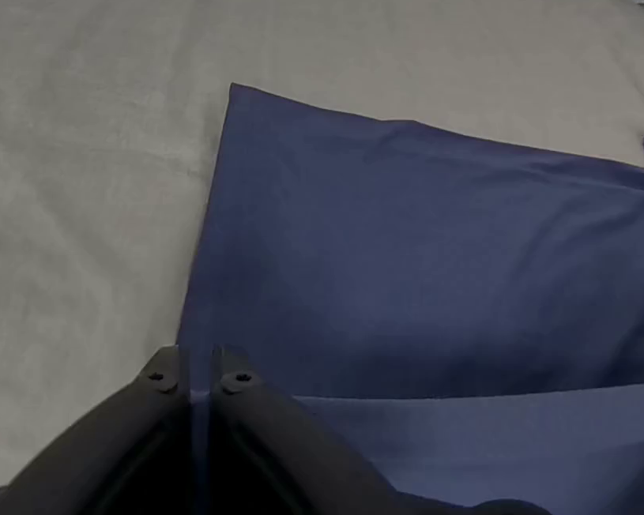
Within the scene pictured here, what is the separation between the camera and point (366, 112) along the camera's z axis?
1.117 feet

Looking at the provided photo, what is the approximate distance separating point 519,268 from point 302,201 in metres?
0.15

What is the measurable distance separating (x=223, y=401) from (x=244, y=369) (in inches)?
0.54

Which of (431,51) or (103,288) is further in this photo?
(431,51)

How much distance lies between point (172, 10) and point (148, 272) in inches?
11.28

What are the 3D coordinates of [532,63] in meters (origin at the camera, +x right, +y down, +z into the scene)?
(0.257, -0.205, 0.463)

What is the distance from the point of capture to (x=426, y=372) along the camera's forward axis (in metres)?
0.24

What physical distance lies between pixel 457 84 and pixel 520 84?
0.285ft

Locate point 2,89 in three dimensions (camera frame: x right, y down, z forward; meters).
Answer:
(-0.243, -0.123, 0.264)

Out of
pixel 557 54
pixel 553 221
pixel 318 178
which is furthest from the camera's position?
pixel 557 54

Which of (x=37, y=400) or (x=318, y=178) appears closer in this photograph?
(x=37, y=400)

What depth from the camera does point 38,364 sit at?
0.615 ft

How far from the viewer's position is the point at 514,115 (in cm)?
39.0

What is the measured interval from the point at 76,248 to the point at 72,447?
186 mm

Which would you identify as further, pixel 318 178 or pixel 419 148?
pixel 419 148

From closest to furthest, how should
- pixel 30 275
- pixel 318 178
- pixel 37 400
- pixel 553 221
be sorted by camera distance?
pixel 37 400
pixel 30 275
pixel 318 178
pixel 553 221

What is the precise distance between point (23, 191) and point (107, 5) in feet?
0.80

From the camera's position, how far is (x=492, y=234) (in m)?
0.30

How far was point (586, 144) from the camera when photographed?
0.40 metres

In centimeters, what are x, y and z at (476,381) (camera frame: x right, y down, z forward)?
(8.8, 7.0, 24.3)

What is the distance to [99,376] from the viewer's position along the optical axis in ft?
0.64

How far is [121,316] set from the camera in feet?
0.70

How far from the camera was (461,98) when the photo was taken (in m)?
0.38
